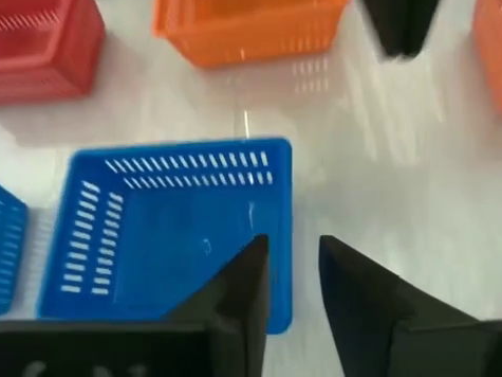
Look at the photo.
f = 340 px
Estimate how much forward motion is left before the fingertips draw even with the blue basket at x=171, y=229. (Unit: inches) Roughly is fine.
=> 5
what's the side-to-side gap from the fingers to the blue basket at x=171, y=229
(Unit: inches) Roughly is fine.
=> left 3
